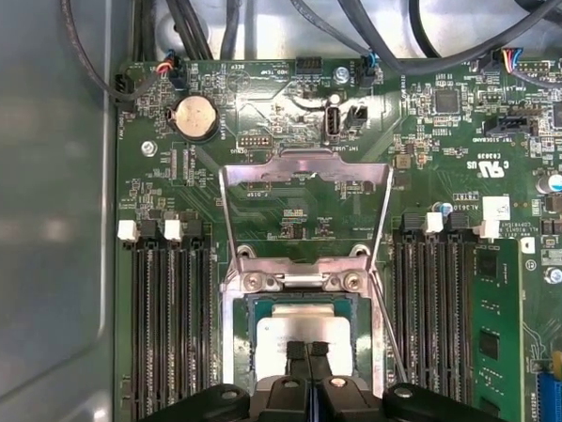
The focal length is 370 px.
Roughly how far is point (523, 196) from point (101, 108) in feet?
0.676

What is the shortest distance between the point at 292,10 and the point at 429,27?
0.243 ft

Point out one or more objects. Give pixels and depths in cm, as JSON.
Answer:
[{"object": "cpu", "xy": [278, 345], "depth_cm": 16.4}]

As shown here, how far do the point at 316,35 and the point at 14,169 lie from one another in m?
0.154

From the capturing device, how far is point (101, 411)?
0.171 metres

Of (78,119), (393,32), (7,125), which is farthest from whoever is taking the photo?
(393,32)

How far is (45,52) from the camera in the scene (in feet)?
0.438

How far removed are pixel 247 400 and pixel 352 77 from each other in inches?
5.90

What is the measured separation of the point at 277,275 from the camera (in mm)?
172

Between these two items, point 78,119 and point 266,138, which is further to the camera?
point 266,138

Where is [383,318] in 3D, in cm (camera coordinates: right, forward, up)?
(4.8, 17.4, -5.0)

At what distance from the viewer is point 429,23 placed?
0.197m

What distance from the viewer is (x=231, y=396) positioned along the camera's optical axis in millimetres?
105

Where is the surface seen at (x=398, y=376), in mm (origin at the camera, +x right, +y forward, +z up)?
(55, 173, -78)

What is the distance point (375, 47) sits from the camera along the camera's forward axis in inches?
6.06

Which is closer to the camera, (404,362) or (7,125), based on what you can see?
(7,125)

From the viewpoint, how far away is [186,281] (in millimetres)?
175

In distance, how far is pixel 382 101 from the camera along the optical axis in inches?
7.17
